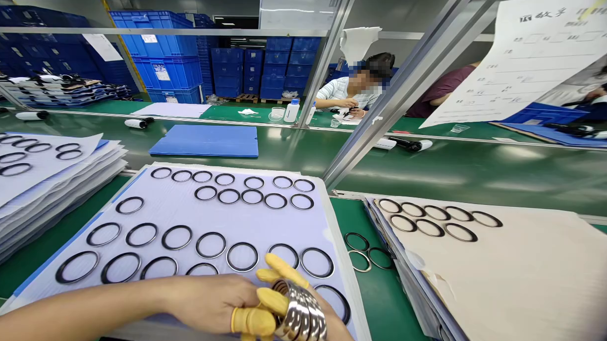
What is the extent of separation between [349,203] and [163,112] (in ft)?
4.535

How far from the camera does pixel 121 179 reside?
39.1 cm

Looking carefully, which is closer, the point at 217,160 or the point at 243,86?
the point at 217,160

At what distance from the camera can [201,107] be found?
105.1 centimetres

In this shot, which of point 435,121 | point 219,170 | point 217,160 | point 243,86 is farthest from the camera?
point 243,86

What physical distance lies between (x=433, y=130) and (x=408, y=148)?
59.7 centimetres

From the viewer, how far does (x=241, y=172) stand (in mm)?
427

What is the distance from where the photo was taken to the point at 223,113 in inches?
41.17

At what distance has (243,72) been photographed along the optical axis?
350.1 centimetres

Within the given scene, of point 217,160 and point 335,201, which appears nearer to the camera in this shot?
point 335,201

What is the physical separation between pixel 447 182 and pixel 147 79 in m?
2.098

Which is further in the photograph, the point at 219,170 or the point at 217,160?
the point at 217,160

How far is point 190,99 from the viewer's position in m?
1.175

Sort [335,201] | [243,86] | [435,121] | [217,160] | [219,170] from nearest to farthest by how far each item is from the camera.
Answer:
[435,121] → [219,170] → [335,201] → [217,160] → [243,86]

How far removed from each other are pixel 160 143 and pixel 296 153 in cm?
90.0

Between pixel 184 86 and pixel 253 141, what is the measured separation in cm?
113.6

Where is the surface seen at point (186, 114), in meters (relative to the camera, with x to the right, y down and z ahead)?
(-0.824, -0.556, 0.921)

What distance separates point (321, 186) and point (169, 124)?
3.443ft

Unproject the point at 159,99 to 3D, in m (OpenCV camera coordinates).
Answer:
(-1.300, -0.905, 1.087)

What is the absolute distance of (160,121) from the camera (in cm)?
77.0

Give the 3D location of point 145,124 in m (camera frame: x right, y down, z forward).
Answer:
(-0.918, -0.377, 0.676)

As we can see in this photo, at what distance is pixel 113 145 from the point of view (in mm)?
334

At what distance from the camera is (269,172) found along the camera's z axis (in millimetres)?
454
